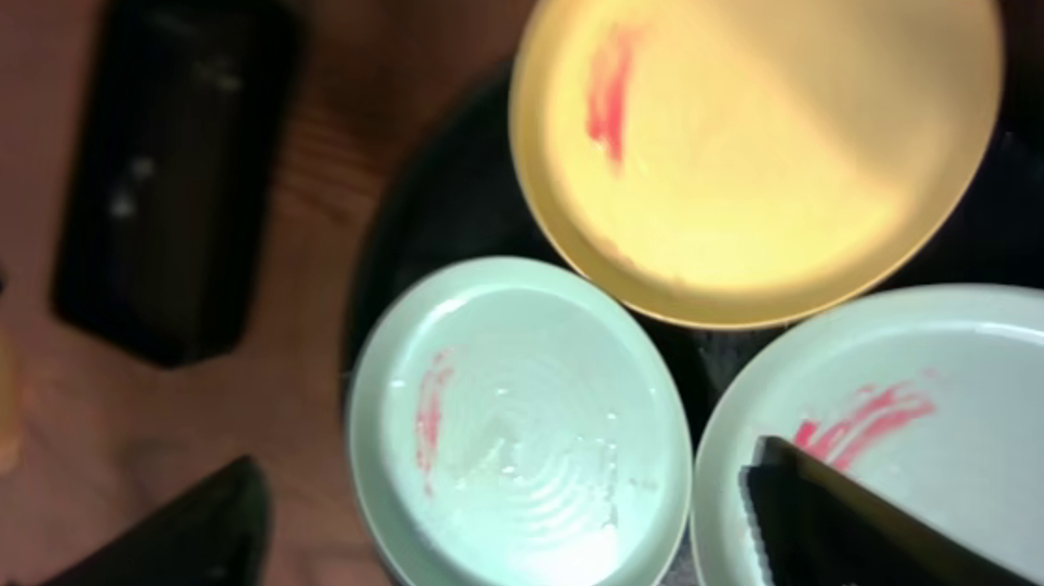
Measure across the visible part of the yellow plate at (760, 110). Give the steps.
True size ≈ 18.2 cm
Opposite edges: (510, 135), (990, 135)
Apparent size = 990 − 510 = 480 px
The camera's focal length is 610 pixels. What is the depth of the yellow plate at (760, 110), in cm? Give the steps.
Distance from the camera = focal length × true size ÷ apparent size = 610 × 18.2 ÷ 480 = 23.1 cm
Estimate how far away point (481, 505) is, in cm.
32.0
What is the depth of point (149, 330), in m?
0.470
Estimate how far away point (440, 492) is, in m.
0.332
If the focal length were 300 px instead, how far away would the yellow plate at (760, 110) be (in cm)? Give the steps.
Distance from the camera = focal length × true size ÷ apparent size = 300 × 18.2 ÷ 480 = 11.4 cm
